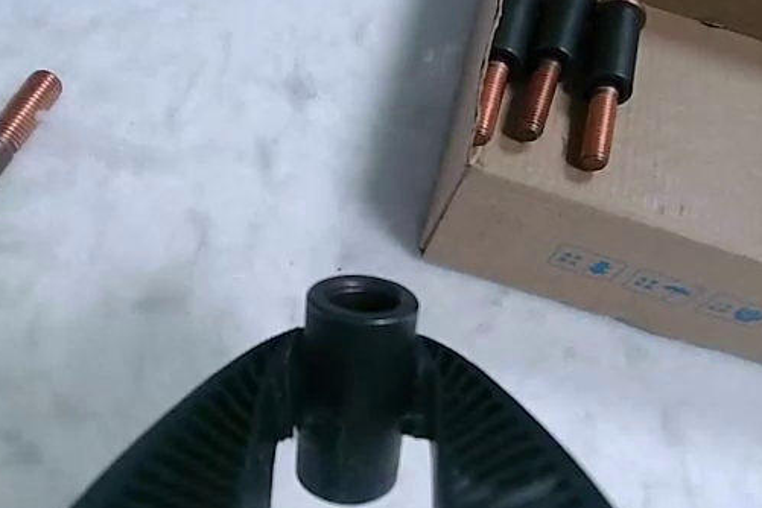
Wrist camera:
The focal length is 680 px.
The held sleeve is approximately 0.8 in in width.
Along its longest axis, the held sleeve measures 1.6 in.
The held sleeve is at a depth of 4.7 in.
